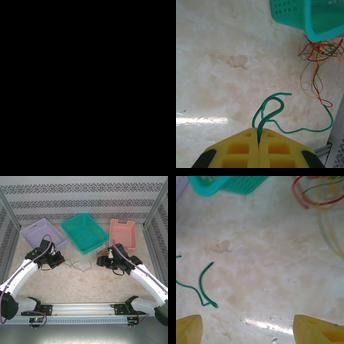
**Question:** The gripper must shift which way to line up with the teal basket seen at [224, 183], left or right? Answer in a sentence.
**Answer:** Relative to my fingers, the teal basket seen at [224, 183] is on my left.

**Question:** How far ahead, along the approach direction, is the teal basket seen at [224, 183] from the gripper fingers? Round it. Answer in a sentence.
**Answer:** The gripper's remaining advance to be level with the teal basket seen at [224, 183] is 15 cm.

